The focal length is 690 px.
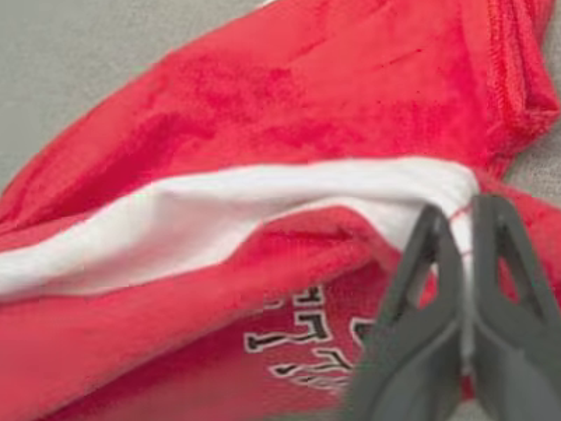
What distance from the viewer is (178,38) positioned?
1.326 ft

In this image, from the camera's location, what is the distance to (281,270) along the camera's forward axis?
0.16 metres

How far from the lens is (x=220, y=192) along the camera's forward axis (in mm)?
167

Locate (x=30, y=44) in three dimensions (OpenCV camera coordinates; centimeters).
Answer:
(-17.3, -11.8, 52.8)

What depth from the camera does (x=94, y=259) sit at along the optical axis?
0.19 meters

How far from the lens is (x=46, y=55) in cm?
50.2

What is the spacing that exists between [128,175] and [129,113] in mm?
29

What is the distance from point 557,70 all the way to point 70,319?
178mm

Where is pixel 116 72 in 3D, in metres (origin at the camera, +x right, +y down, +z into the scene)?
(-0.094, -0.082, 0.432)

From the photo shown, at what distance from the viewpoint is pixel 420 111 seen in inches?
10.00

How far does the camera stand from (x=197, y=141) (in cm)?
32.1

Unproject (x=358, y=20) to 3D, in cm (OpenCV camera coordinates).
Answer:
(3.3, -8.1, 29.1)

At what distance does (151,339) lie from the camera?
0.18 meters

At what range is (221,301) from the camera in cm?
17.0

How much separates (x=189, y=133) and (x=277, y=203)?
6.80 inches
